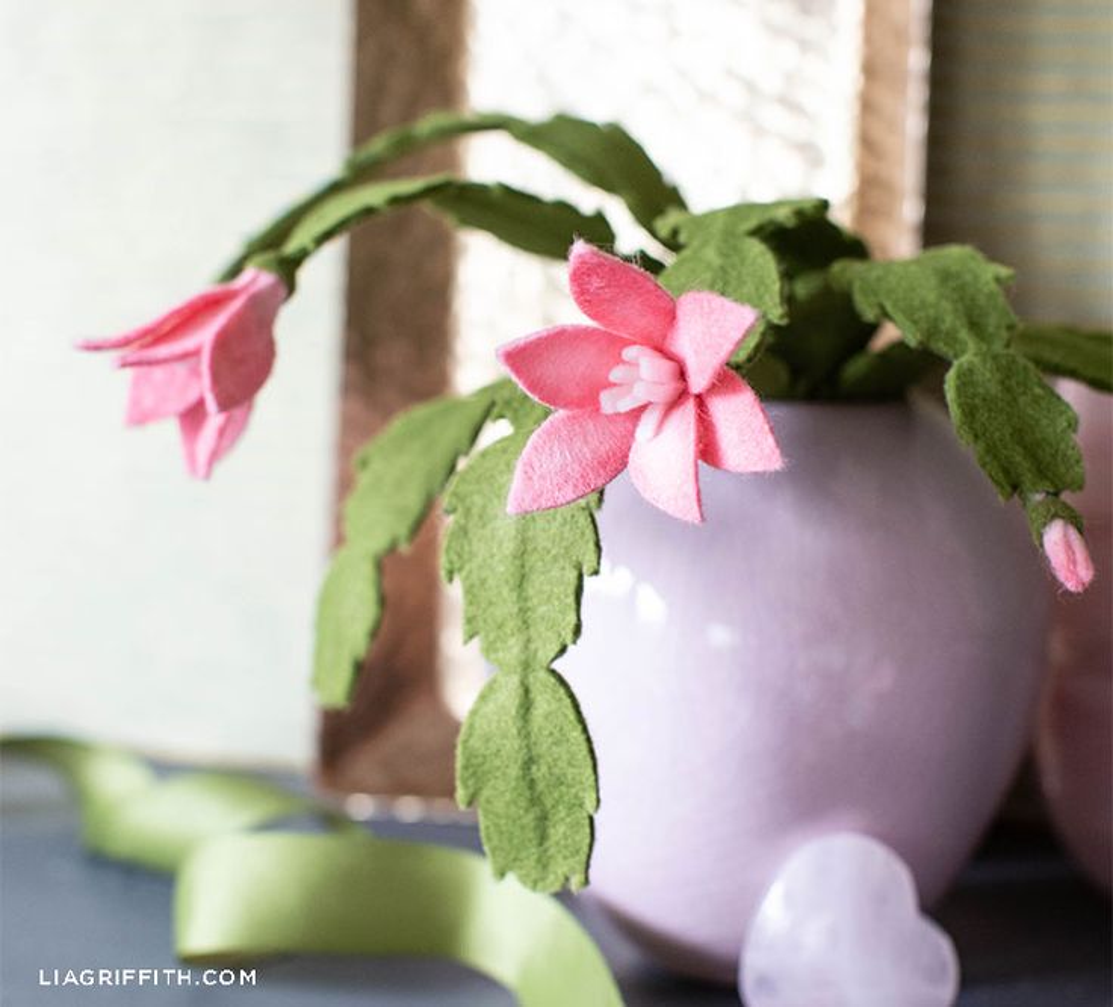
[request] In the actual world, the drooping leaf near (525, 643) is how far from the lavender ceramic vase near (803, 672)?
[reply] Roughly 8.1 cm.
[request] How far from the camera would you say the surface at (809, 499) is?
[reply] Roughly 56.0 cm.
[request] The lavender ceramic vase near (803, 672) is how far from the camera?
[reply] Roughly 55.5 cm.
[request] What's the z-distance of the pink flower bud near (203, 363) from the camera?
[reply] Roughly 54.3 cm.
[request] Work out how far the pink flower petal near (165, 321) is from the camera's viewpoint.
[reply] Roughly 55.0 cm.
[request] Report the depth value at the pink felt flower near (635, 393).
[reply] Roughly 49.6 cm.
